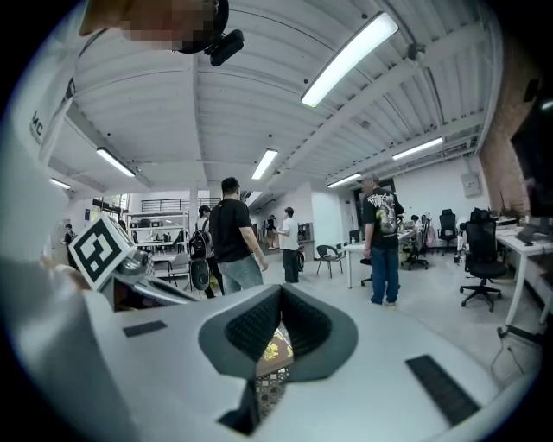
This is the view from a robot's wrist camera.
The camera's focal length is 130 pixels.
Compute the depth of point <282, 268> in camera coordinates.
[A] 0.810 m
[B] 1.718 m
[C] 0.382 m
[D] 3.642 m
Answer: [D]
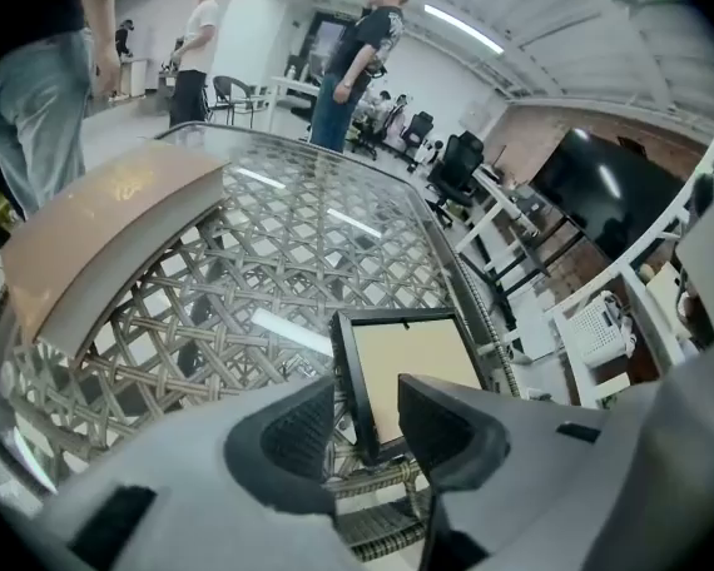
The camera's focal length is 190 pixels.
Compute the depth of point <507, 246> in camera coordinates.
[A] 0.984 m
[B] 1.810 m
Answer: [B]
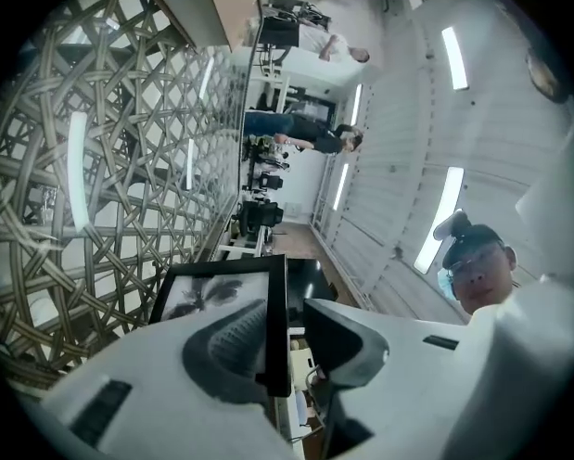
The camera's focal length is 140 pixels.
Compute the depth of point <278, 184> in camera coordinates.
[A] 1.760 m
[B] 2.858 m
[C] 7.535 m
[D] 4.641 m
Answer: [D]
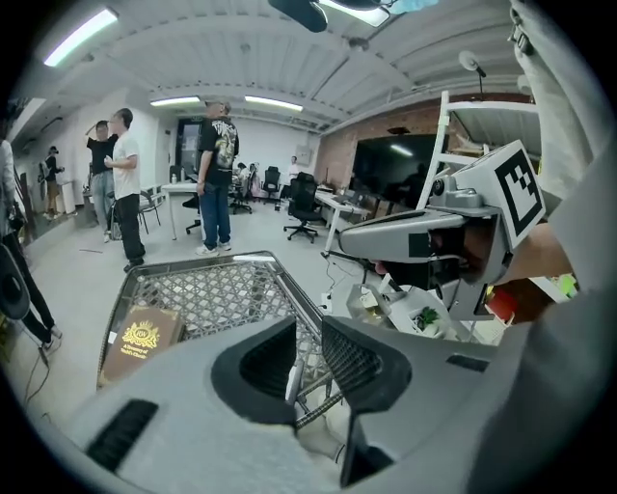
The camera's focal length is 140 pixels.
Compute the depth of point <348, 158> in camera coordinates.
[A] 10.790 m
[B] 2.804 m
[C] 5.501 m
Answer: [B]
